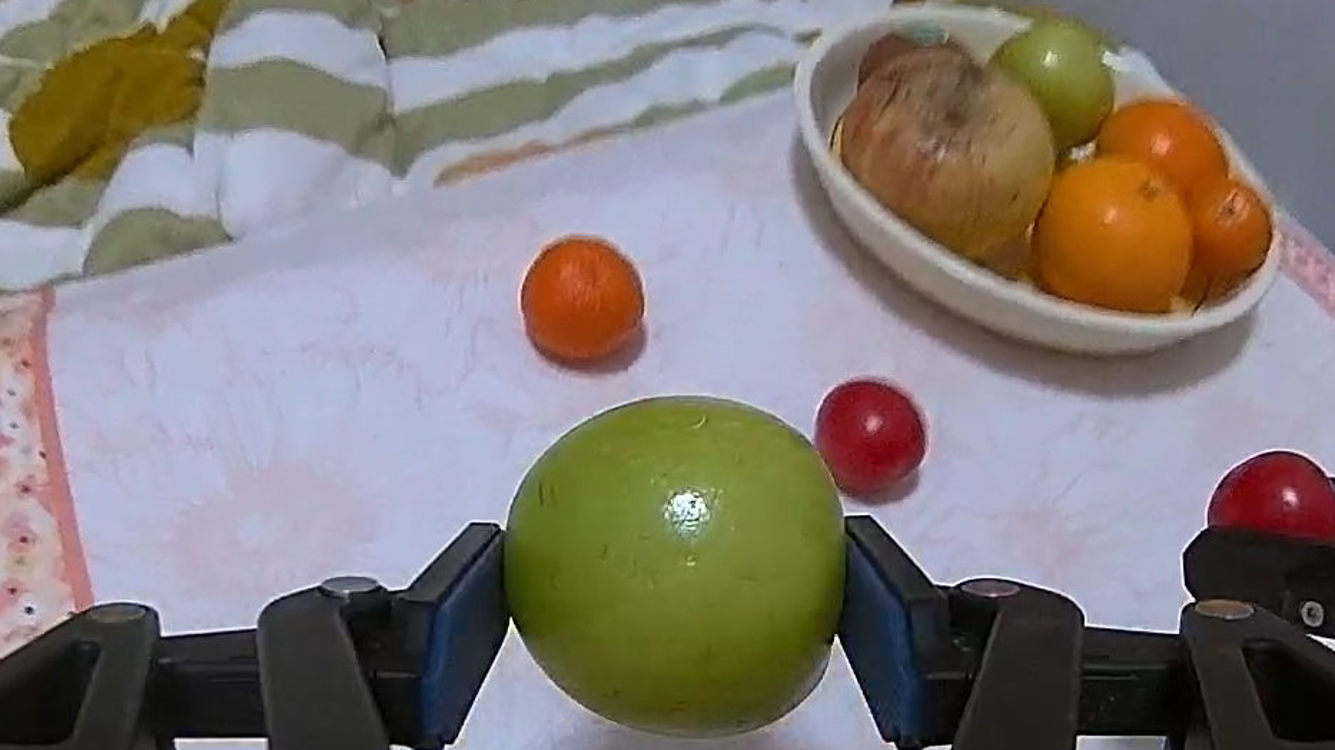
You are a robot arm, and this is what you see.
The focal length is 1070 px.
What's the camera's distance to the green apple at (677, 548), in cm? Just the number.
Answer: 13.0
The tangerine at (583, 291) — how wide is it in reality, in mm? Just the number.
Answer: 36
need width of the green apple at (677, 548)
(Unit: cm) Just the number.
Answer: 4.5
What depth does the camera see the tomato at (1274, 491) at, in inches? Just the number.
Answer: 7.4
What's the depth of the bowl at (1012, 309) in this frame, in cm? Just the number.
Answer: 32.1
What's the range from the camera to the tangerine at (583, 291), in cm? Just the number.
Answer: 30.6
